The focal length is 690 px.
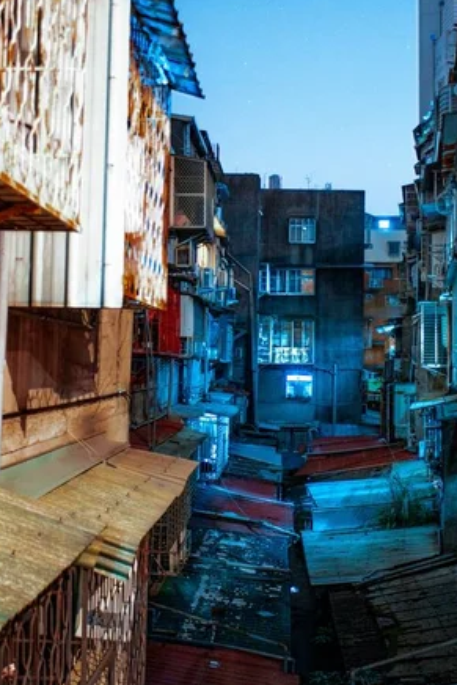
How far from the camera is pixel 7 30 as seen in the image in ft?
14.5

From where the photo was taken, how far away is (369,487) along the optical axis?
2803 centimetres

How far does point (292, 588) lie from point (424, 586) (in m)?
6.09

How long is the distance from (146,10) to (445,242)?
2213cm

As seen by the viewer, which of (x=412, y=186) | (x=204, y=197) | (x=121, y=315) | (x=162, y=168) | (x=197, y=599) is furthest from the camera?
(x=412, y=186)

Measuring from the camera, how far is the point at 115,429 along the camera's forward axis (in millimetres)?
12084

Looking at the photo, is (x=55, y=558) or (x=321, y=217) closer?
(x=55, y=558)

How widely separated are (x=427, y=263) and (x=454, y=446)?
13.7m

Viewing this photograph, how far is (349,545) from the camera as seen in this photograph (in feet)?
67.7

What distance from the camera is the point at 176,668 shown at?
12028mm

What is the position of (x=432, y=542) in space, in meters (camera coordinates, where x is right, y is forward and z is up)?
(5.84, 19.73, -5.74)

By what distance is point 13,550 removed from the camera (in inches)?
185

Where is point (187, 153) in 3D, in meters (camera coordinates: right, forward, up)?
(-1.68, 28.80, 7.69)

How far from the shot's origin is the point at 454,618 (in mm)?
13998

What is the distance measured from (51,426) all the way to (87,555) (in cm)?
295

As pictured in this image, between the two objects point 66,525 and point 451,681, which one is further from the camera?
point 451,681

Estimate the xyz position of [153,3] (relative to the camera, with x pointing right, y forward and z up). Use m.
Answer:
(-0.88, 8.22, 3.89)

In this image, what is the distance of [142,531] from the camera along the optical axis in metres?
7.00

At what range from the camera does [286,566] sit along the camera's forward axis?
1943cm

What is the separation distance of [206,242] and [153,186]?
64.1 feet

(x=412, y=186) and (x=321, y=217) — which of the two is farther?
(x=321, y=217)

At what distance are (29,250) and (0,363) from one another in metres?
1.31

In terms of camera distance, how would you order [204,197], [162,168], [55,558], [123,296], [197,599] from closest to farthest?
1. [55,558]
2. [123,296]
3. [162,168]
4. [197,599]
5. [204,197]
